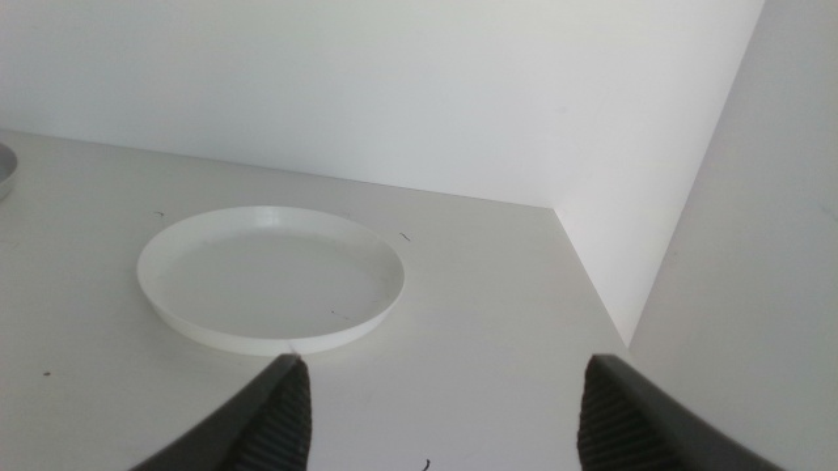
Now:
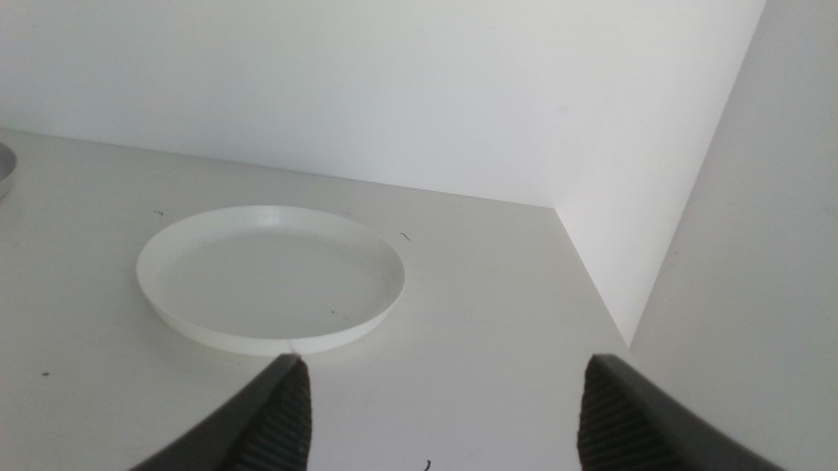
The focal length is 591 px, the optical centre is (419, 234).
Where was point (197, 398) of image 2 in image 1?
[197, 398]
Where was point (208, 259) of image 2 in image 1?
[209, 260]
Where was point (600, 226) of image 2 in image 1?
[599, 227]
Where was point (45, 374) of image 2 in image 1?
[46, 375]
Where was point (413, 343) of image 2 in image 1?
[412, 343]
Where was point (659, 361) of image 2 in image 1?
[658, 361]
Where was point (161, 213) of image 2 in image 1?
[161, 214]
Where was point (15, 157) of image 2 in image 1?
[15, 158]
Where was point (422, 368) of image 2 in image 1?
[422, 368]
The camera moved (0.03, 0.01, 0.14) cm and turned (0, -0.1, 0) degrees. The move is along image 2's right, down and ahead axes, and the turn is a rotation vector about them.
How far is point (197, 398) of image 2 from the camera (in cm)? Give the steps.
Match in image 1: (197, 398)
Lens distortion: small
Corrected for the turn = (197, 398) rotated by (0, 0.1, 0) degrees = (198, 398)
Disparity in x = 198 - 197 = 1 px, too small to triangulate
Depth ~ 32.9 cm
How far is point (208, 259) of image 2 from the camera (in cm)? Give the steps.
Match in image 1: (209, 260)
Lens distortion: small
Corrected for the turn = (209, 260) rotated by (0, 0.1, 0) degrees = (210, 260)
Disparity in x = 210 - 208 = 2 px, too small to triangulate
Depth ~ 45.5 cm
